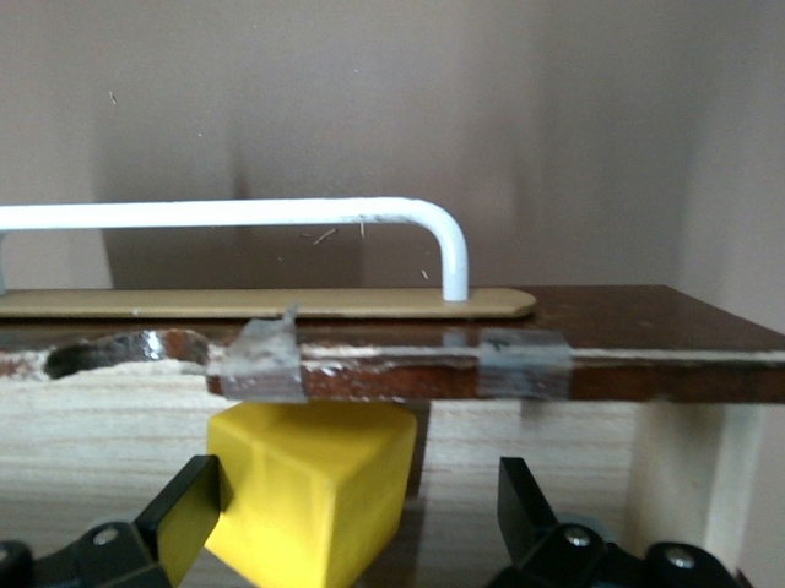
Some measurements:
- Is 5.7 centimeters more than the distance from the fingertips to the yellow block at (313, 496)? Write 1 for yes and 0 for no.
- 1
